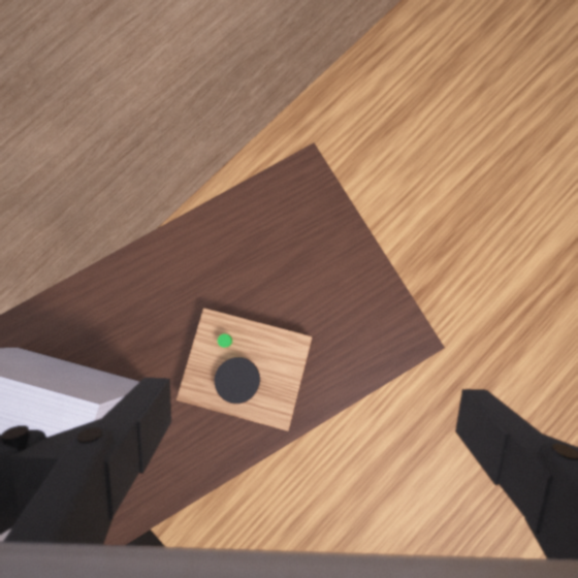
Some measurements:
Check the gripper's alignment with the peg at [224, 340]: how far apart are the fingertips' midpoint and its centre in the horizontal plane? ~7.3 centimeters
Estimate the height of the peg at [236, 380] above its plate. ~0.9 centimeters
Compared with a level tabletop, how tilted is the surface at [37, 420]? ~0°
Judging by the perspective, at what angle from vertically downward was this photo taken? ~8°
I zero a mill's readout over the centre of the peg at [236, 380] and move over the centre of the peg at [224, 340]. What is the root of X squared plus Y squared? ~4.0 centimeters
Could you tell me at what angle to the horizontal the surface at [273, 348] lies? ~0°
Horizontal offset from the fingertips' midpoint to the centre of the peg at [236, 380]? ~6.2 centimeters
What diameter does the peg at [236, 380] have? ~4.4 centimeters
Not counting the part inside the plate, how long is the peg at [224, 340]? ~1.1 centimeters
